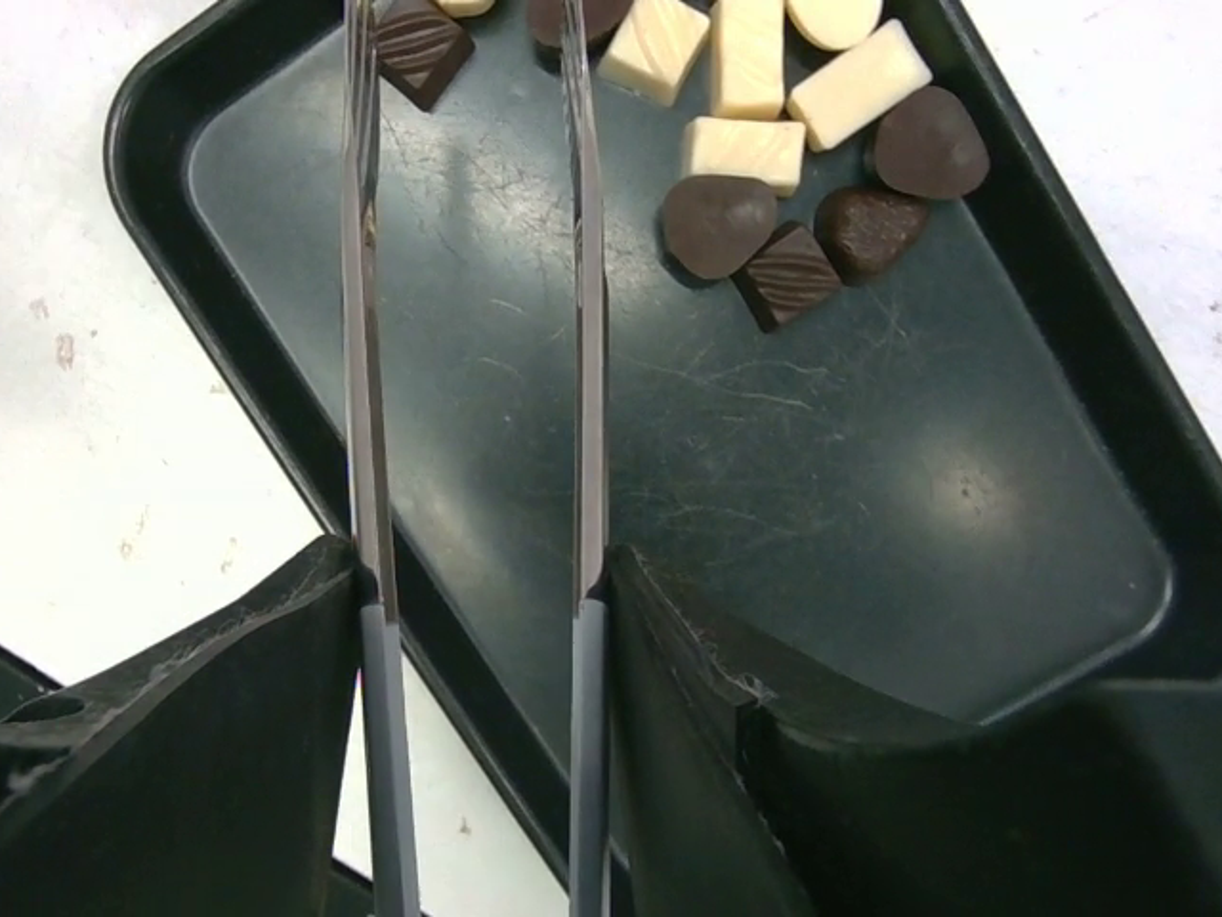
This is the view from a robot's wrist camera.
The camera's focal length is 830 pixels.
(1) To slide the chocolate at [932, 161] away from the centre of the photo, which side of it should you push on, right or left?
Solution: left
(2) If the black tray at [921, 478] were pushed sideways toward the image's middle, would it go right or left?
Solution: left
